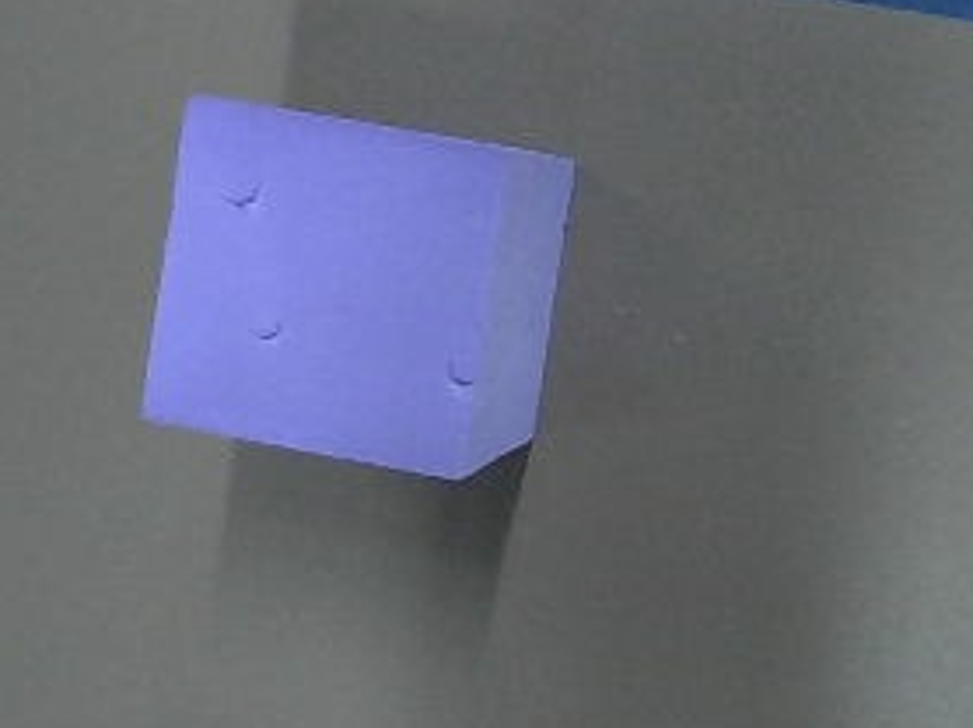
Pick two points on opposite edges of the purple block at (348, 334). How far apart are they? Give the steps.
Real size ≈ 5.8 cm
Opposite edges: (329, 451), (383, 127)
Size in pixels = √((383 - 329)² + (451 - 127)²) = 328 px
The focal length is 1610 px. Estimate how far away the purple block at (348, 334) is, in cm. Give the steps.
Distance from the camera = focal length · real size / size in pixels = 1610 · 5.8 / 328 = 28.5 cm
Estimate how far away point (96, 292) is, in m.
0.358
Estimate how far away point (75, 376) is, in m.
0.360
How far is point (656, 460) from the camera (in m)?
0.340
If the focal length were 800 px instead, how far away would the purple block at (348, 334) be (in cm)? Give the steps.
Distance from the camera = focal length · real size / size in pixels = 800 · 5.8 / 328 = 14.1 cm
